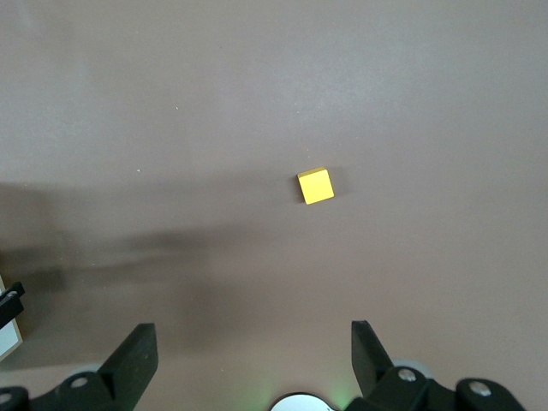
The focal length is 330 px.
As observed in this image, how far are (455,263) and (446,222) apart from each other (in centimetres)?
8.8

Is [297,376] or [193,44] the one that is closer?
[193,44]

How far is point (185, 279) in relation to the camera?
65.8 cm

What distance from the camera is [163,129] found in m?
0.591

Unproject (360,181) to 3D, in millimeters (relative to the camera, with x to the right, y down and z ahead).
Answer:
(154, -46, 608)

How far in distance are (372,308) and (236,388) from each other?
34.1 cm

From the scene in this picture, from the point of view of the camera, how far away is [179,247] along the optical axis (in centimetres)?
64.3

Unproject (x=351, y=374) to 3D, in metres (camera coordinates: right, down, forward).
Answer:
(0.161, 0.359, 0.704)

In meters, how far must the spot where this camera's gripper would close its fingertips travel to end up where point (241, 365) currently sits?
0.609

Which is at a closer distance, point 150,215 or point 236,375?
point 150,215

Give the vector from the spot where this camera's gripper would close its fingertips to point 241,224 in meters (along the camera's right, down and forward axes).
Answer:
(-0.054, -0.026, 0.466)

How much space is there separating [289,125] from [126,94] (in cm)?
29.2

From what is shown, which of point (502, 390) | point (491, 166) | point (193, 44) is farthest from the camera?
point (491, 166)

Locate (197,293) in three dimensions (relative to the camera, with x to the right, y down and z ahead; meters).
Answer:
(-0.158, 0.174, 0.665)

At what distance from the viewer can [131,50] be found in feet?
1.842

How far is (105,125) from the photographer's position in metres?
0.591

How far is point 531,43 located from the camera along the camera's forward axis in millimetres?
550

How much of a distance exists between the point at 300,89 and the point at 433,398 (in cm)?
54.0

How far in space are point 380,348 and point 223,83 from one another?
53.8 cm

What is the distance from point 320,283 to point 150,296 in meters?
0.344

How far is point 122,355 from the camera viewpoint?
119mm

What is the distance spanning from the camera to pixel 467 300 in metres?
0.661

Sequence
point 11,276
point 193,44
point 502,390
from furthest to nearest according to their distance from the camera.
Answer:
point 11,276 > point 193,44 > point 502,390

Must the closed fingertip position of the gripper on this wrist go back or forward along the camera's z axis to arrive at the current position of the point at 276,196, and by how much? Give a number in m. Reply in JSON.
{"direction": "forward", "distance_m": 0.453}

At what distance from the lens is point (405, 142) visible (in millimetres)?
591

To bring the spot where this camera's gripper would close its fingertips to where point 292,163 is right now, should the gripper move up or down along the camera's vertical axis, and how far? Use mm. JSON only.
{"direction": "up", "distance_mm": 138}
